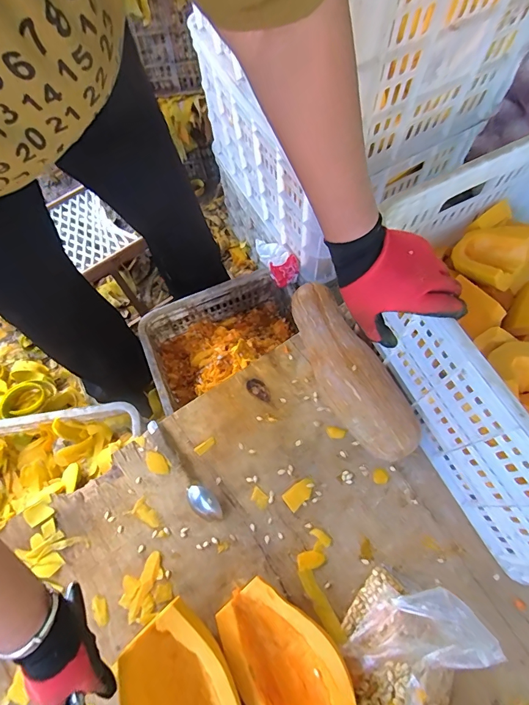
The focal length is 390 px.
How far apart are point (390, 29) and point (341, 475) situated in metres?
0.610

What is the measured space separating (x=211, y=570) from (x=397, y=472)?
13.68 inches

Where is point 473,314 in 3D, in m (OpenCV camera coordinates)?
(0.304, -0.056, 0.564)

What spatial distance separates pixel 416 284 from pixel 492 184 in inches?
14.18

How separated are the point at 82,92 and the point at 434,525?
71.5 cm

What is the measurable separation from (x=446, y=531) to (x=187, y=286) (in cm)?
71.7

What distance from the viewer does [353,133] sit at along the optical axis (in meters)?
0.349

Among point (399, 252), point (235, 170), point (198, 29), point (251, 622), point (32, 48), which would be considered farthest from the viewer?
point (235, 170)

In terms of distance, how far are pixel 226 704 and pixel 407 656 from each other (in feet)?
0.785

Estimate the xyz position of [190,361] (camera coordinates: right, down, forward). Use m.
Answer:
(-0.178, 0.023, 0.939)

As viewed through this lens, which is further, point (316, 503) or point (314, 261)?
point (314, 261)

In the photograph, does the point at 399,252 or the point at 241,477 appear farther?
the point at 241,477

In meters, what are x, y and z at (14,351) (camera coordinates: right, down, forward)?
(-0.772, -0.003, 1.196)

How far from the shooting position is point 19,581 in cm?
39.0

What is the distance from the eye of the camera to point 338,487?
663 millimetres

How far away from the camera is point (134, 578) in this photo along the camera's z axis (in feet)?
2.027

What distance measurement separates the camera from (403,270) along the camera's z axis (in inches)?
16.28

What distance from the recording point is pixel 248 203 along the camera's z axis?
101.2 cm

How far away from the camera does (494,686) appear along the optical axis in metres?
0.550

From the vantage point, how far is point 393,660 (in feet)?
1.677

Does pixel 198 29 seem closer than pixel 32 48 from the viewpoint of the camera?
No

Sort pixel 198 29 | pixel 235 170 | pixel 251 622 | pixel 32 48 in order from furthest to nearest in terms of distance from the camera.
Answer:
pixel 235 170 → pixel 198 29 → pixel 251 622 → pixel 32 48

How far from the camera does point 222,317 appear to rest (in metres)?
1.031
